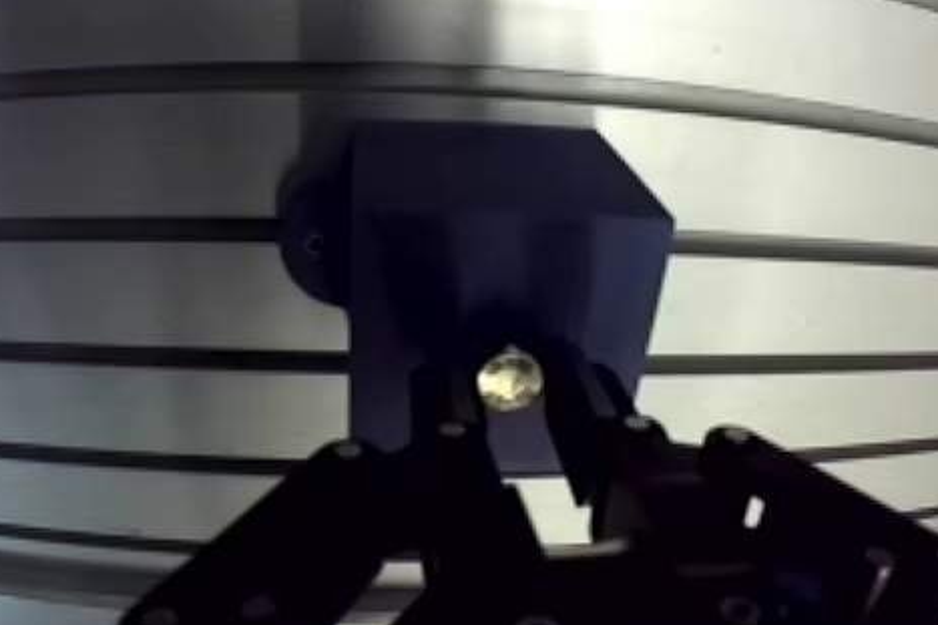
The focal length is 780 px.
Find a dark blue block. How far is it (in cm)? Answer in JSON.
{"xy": [509, 230], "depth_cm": 17.0}
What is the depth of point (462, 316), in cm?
17.9
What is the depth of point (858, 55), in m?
0.212
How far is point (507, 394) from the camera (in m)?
0.179
